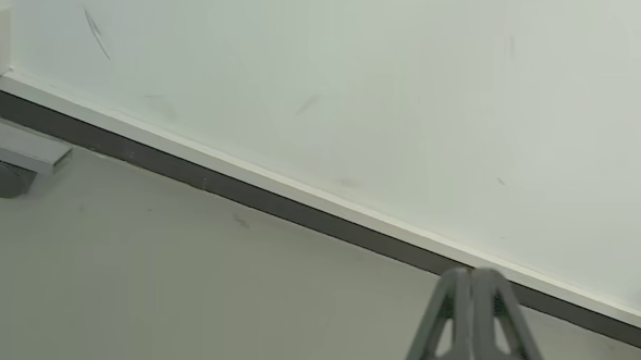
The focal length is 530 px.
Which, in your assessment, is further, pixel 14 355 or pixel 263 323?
pixel 263 323

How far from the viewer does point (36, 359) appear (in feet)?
1.882

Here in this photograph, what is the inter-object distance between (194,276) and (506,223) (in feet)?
1.396

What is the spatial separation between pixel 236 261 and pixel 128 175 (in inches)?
7.68

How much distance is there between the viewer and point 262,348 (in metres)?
0.642

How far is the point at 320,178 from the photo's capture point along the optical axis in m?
0.778

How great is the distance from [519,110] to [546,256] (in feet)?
0.810

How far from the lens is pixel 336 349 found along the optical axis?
2.181 feet

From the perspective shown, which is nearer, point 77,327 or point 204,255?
point 77,327

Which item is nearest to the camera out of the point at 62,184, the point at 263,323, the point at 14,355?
the point at 14,355

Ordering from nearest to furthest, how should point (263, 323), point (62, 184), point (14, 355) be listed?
point (14, 355), point (263, 323), point (62, 184)

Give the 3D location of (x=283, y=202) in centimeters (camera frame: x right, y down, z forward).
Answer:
(-4.9, 3.4, 80.6)

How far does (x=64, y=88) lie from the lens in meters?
0.795

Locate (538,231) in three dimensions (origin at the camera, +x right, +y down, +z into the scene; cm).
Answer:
(31.7, 7.2, 73.6)

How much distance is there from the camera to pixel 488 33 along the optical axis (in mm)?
616

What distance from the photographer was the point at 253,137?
76.7 cm

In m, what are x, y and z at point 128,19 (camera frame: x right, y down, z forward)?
(-0.218, -0.188, 0.723)

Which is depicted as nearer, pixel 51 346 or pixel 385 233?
pixel 51 346

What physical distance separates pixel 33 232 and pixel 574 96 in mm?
659

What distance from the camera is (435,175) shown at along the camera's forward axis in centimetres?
72.9

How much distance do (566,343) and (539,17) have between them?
50.4 centimetres

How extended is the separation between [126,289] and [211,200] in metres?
0.193

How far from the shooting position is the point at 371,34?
654 mm
